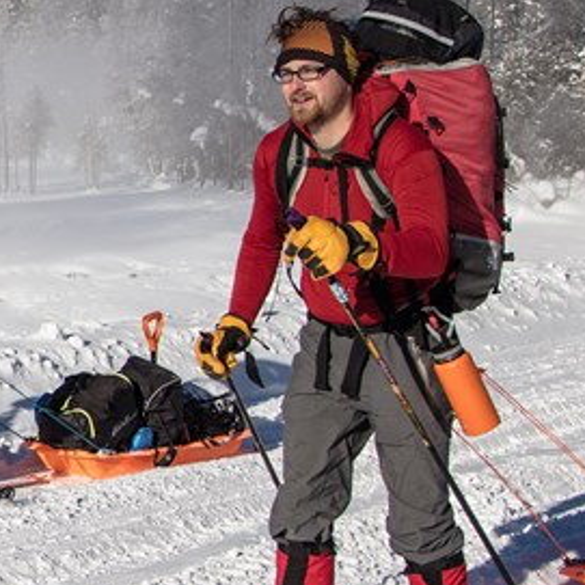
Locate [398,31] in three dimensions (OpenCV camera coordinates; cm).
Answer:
(33, -83, 426)

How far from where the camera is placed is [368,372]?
4105 mm

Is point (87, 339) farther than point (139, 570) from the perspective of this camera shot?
Yes

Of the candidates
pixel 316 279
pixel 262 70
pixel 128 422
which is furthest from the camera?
pixel 262 70

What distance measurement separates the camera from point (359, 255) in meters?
3.60

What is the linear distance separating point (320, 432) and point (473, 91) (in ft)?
3.80

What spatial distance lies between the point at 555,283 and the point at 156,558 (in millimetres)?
10085

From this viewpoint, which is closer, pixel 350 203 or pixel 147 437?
pixel 350 203

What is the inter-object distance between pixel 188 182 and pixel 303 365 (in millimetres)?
66369

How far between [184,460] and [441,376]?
167 inches

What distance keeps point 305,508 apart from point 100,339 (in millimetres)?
7835

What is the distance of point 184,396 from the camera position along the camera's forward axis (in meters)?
8.32

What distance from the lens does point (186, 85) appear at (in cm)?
7152

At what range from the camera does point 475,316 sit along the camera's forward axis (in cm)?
1414

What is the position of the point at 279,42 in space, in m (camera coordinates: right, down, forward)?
(-0.04, -0.77, 4.10)

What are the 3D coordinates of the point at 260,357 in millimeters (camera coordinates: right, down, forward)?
(-302, 601, 12175)

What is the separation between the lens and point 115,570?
235 inches

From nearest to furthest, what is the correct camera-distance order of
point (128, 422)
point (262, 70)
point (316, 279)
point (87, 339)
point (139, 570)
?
1. point (316, 279)
2. point (139, 570)
3. point (128, 422)
4. point (87, 339)
5. point (262, 70)

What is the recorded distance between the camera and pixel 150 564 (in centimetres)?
607

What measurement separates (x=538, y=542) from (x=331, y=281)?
297 cm

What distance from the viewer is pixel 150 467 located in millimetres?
7914

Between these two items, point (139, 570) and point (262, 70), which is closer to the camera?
point (139, 570)

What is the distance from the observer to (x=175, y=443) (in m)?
8.04
